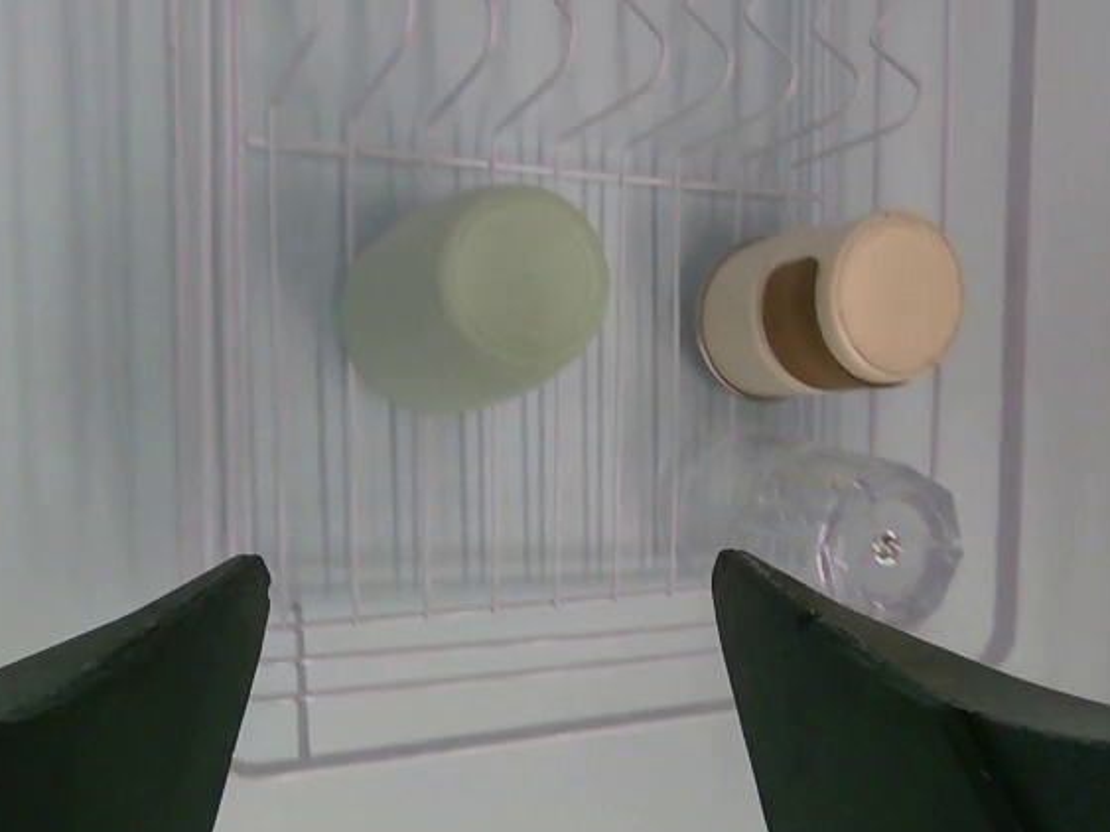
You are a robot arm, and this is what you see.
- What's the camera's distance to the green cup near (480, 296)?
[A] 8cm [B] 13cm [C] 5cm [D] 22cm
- D
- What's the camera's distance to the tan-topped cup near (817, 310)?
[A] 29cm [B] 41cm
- A
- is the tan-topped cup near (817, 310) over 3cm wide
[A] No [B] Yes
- B
